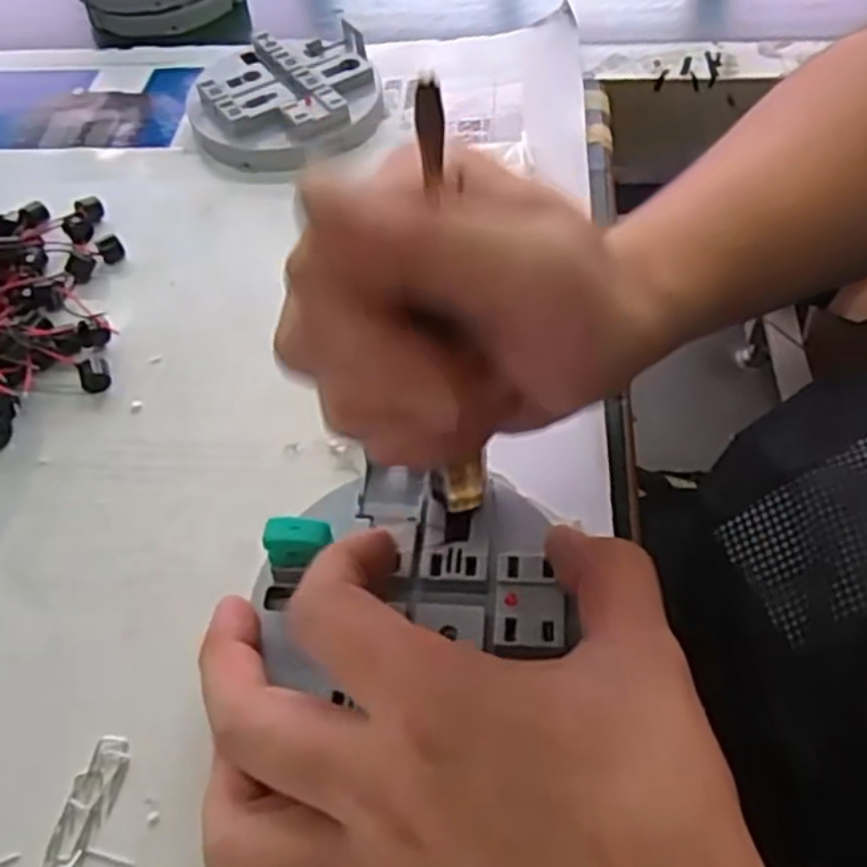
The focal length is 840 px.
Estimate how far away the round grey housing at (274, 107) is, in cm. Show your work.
Endpoints: (192, 133), (376, 69)
Physical size ~ 10.5 cm
Apparent size = sqrt((376 - 192)**2 + (133 - 69)**2) = 195 px
Distance = focal length * physical size / apparent size = 840 * 10.5 / 195 = 45.2 cm
